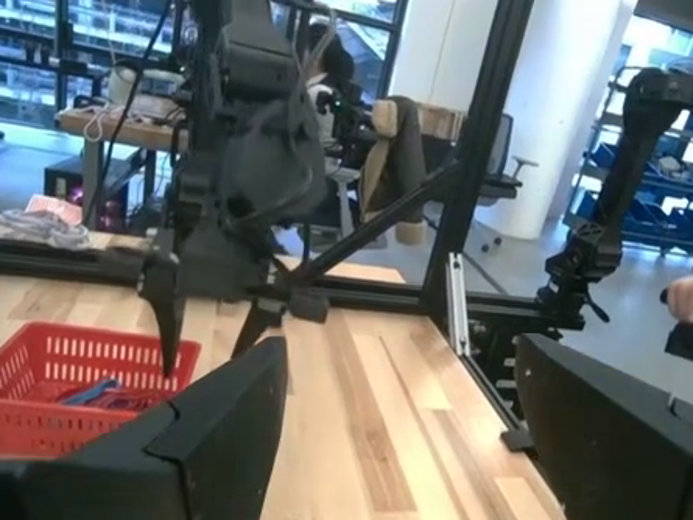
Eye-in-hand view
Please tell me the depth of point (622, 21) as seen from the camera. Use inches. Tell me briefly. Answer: About 173.3 inches from the camera.
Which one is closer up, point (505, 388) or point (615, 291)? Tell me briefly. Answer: point (505, 388)
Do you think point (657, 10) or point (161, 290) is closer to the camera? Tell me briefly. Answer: Closer: point (161, 290)
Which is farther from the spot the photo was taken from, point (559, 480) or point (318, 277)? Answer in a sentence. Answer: The more distant is point (318, 277).
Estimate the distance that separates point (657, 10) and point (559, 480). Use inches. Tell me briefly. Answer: approx 229.1 inches
